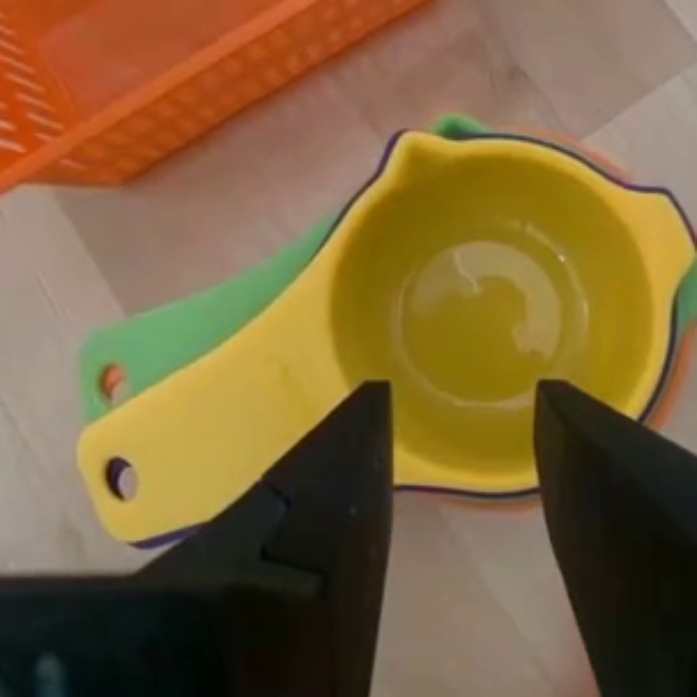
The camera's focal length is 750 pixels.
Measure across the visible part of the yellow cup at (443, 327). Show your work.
Actual span ≈ 14.0 cm
Edges: (122, 541), (654, 188)
Span in the image = √((654 - 122)² + (541 - 188)²) = 638 px
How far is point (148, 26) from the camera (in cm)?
23.5
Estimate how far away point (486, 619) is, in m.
0.208
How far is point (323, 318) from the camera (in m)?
0.158
